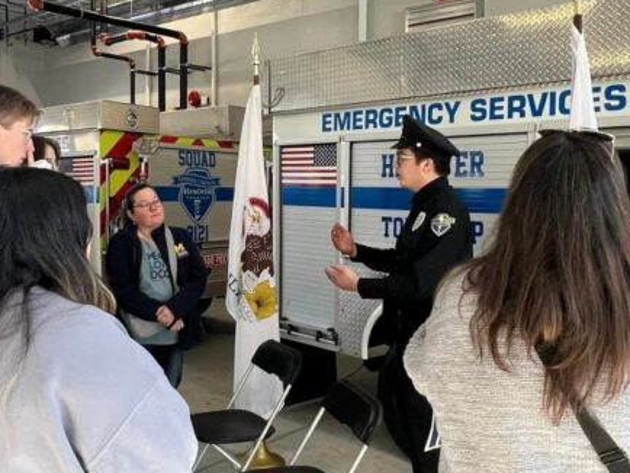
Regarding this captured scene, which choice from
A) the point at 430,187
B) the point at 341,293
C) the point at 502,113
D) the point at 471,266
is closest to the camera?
the point at 471,266

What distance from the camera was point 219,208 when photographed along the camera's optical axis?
7.12 m

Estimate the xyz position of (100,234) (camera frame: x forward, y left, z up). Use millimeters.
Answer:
(6223, 2037, 21)

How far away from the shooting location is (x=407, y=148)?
3029 mm

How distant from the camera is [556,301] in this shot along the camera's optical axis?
111 centimetres

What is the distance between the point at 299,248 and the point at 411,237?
1799 millimetres

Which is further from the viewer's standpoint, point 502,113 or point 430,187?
point 502,113

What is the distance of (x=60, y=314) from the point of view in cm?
108

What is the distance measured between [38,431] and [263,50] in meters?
7.47

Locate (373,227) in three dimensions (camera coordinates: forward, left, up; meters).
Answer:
(4.19, -0.36, 0.06)

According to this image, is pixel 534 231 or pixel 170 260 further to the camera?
pixel 170 260

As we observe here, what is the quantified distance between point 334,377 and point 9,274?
439 cm

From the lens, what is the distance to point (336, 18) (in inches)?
289

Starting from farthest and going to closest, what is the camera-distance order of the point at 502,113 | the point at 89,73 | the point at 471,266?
the point at 89,73
the point at 502,113
the point at 471,266

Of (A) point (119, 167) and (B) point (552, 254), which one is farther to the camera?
(A) point (119, 167)

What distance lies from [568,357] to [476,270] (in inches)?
8.6

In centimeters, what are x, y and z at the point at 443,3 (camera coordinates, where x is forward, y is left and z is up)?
(593, -114, 207)

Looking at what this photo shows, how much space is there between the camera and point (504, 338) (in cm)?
113

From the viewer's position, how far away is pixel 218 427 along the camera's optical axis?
3.12 meters

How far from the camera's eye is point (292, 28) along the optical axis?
25.4 ft

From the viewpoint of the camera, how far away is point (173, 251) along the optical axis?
3.75 meters

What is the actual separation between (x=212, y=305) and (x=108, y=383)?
743cm

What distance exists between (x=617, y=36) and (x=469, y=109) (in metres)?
0.80
